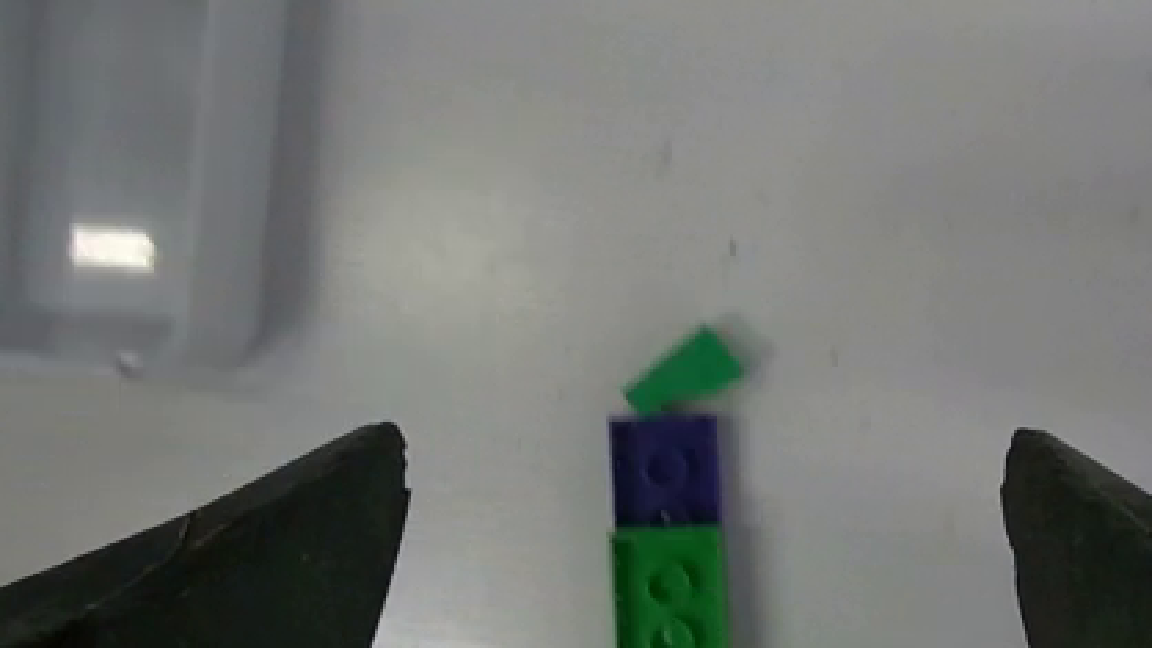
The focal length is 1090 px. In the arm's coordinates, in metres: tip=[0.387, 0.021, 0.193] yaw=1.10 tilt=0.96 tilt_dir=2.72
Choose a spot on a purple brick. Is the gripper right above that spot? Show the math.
Purple brick: pixel (665, 459)
Going straight down, the gripper lands at: (764, 427)
Offset right in the picture ≈ -0.029 m
Offset up in the picture ≈ -0.009 m
Picture right, in the arm's axes = (cos(yaw), sin(yaw)) = (cos(1.10), sin(1.10)) = (0.454, 0.891)
Picture up, in the arm's axes = (-sin(yaw), cos(yaw)) = (-0.891, 0.454)
Move = offset right × picture right + offset up × picture up = -0.029 × (0.454, 0.891) + (-0.009) × (-0.891, 0.454) = (-0.005, -0.030) m
Goal = tip + move = (0.387, 0.021) + (-0.005, -0.030) = (0.382, -0.009) m
Distance to move = √((-0.005)² + (-0.030)²) = 0.030 m
Lined up (within 0.02 m)? 0.030 ≥ 0.02, so no
